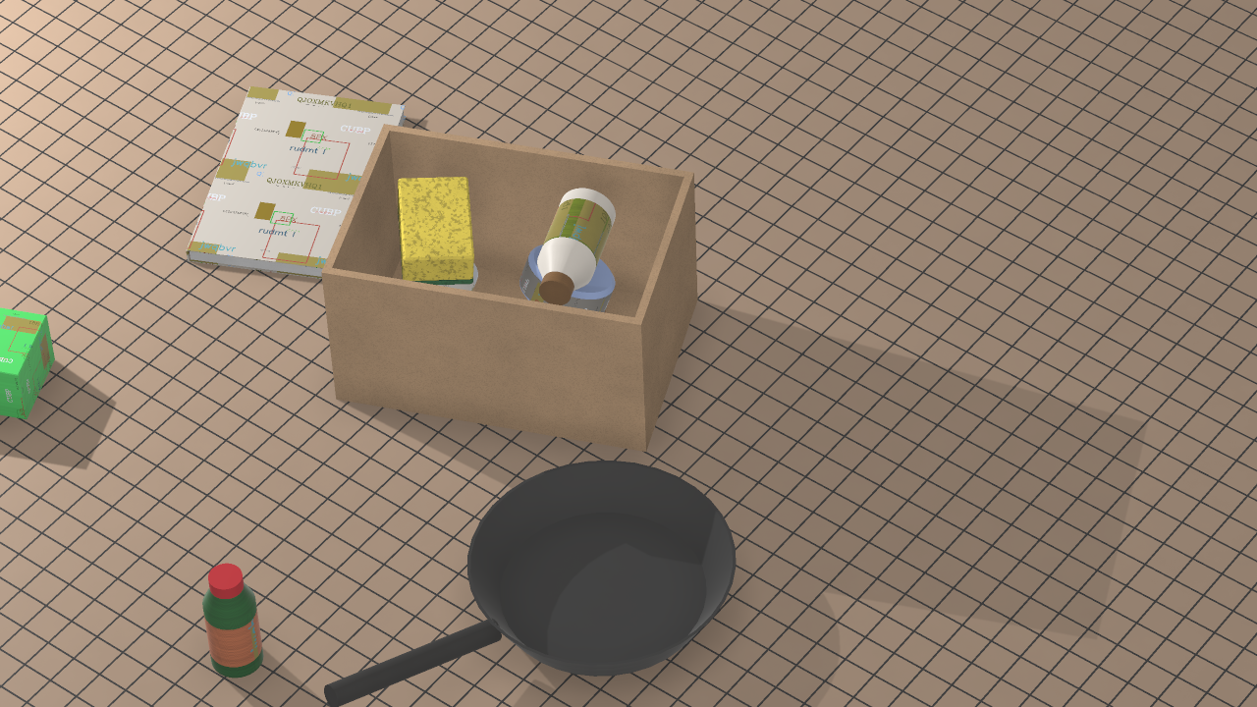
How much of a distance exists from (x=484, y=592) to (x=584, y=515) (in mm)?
143

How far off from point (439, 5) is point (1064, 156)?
0.666m

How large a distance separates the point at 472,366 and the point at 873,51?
0.634 m

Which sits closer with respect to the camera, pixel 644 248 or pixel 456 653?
pixel 456 653

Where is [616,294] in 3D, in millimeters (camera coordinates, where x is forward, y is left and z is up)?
(4201, 12, 57)

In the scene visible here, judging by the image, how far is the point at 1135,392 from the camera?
4.098 meters

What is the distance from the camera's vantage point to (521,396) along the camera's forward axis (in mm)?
4052

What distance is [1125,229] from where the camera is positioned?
4244 millimetres

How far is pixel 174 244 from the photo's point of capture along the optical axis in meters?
4.270

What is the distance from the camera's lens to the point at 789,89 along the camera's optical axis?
4392 mm

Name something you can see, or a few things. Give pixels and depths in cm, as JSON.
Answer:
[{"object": "bottle", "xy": [573, 244], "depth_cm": 401.5}]

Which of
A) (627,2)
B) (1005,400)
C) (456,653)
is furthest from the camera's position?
(627,2)

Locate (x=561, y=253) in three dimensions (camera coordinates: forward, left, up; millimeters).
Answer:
(4010, 61, 91)

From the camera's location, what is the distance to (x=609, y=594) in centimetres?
394.3

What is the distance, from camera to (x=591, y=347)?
3.979 m

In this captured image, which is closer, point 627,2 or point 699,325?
point 699,325

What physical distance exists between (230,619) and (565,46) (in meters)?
0.862

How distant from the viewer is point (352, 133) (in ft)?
14.260
